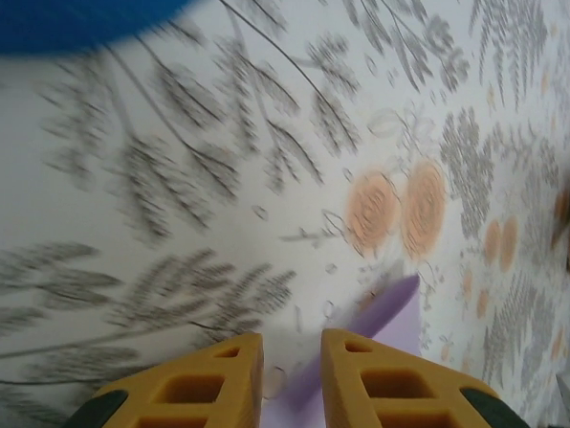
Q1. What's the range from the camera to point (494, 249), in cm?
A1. 24.7 cm

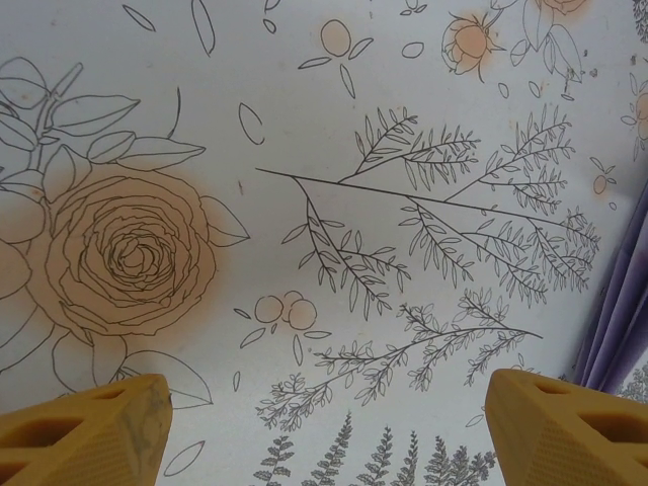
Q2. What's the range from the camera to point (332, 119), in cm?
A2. 11.1 cm

